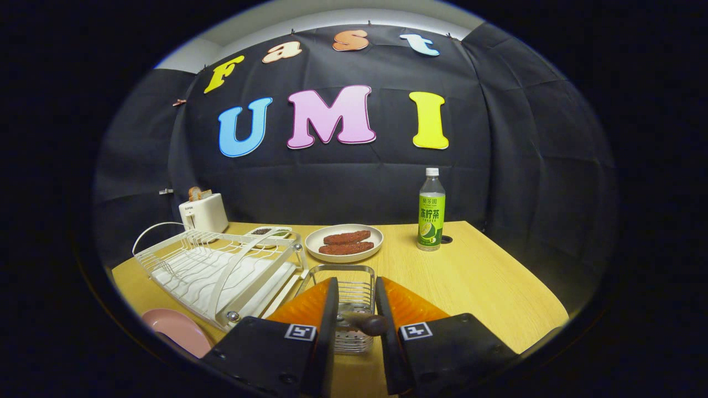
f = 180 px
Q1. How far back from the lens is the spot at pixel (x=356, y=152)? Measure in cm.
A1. 66.5 cm

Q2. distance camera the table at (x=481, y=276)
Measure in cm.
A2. 26.5 cm

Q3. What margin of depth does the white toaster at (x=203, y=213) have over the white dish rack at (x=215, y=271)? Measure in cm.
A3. 14.9 cm

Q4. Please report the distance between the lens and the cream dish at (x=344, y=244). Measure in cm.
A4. 46.2 cm

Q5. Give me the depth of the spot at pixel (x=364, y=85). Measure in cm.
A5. 60.1 cm

